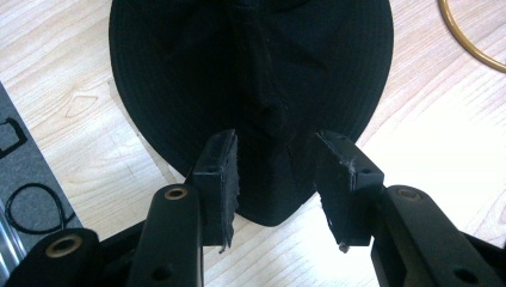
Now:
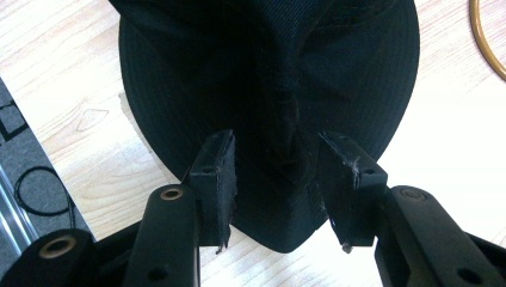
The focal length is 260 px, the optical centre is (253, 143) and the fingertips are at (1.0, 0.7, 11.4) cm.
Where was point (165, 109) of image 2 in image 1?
[152, 92]
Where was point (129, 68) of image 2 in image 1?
[118, 56]
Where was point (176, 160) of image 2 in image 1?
[164, 143]
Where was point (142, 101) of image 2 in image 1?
[130, 85]
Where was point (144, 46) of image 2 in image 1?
[133, 34]
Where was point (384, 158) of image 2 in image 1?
[363, 139]
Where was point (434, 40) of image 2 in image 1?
[407, 23]
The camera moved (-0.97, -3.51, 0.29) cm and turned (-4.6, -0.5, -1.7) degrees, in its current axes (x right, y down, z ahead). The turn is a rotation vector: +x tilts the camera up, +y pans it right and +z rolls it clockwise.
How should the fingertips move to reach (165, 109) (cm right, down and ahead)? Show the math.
Match in image 1: (152, 92)
Lens distortion: small
Corrected for the turn = (152, 92) rotated by (4.6, 0.5, 1.7) degrees = (155, 67)
Parallax in y = 67 - 109 = -42 px
Pixels from centre = 67 - 143 = -76 px
Depth = (focal length × move down - pixels from centre × move ahead) / parallax = (260 × (-3.51) - (-76) × 0.29) / (-42) = (-912.6 - (-22.04)) / (-42) = -890.56 / (-42) = 21.2 cm
Right of the camera = (x - centre x) × depth / focal length = (165 - 253) × 21.2 / 260 = -7.2 cm
Down from the camera = (y - centre y) × depth / focal length = (109 - 143) × 21.2 / 260 = -2.8 cm
From the fingertips = (right, down, depth) - fingertips = (-7.2, -2.8, 21.2) - (1.0, 0.7, 11.4) = (-8.2, -3.5, 9.8) cm
Between the fingers? no
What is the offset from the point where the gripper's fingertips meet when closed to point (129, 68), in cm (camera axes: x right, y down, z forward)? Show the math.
Match in image 1: (118, 56)
Lens distortion: small
Corrected for the turn = (118, 56) rotated by (4.6, 0.5, 1.7) degrees = (120, 28)
Parallax in y = 28 - 68 = -40 px
Pixels from centre = 28 - 143 = -115 px
Depth = (focal length × move down - pixels from centre × move ahead) / parallax = (260 × (-3.51) - (-115) × 0.29) / (-40) = (-912.6 - (-33.35)) / (-40) = -879.25 / (-40) = 22.0 cm
Right of the camera = (x - centre x) × depth / focal length = (129 - 253) × 22.0 / 260 = -10.5 cm
Down from the camera = (y - centre y) × depth / focal length = (68 - 143) × 22.0 / 260 = -6.3 cm
From the fingertips = (right, down, depth) - fingertips = (-10.5, -6.3, 22.0) - (1.0, 0.7, 11.4) = (-11.5, -7.0, 10.6) cm
Between the fingers? no
